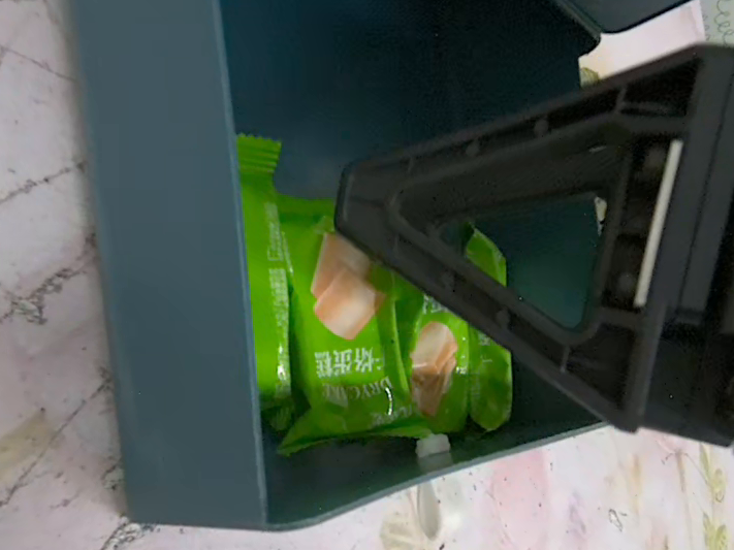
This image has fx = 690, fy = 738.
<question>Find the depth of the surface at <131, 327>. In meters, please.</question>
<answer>0.17</answer>
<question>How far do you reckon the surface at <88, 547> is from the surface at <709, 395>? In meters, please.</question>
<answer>0.15</answer>
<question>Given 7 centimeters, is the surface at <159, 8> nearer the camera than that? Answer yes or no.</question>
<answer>no</answer>
